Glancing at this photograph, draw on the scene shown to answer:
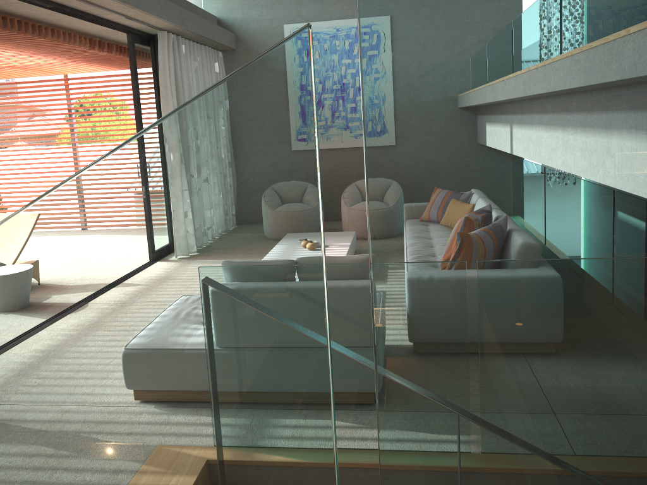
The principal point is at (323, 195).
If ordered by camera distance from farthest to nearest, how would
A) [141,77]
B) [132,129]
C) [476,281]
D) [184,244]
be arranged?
[132,129]
[141,77]
[184,244]
[476,281]

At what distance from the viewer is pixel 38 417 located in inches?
24.4

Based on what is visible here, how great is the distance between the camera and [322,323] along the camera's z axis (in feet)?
1.83

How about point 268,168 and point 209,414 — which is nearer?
point 268,168

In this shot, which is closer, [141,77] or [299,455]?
[299,455]

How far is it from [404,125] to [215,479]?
0.42 metres

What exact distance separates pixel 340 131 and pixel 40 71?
5.01m

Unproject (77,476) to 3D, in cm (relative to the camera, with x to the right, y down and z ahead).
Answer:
(-27, 31, 62)

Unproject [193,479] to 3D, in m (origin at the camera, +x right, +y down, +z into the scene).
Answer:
(-0.14, 0.31, 0.60)

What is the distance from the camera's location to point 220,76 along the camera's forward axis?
9.20 meters

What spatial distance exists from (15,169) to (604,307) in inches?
447

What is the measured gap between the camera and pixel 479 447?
0.55 meters

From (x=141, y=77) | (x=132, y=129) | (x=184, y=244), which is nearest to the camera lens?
(x=184, y=244)

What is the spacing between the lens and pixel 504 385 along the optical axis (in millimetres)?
542

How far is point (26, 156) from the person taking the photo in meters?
19.1

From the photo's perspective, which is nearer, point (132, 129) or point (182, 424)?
point (182, 424)

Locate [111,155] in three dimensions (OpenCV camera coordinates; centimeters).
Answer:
(-21, -4, 56)

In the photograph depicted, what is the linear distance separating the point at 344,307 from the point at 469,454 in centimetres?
223

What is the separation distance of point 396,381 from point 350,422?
8.17 ft

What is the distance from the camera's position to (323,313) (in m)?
0.56

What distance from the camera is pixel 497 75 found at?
504 mm

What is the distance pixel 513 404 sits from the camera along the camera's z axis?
0.54 m

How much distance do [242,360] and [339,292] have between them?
2.21 metres
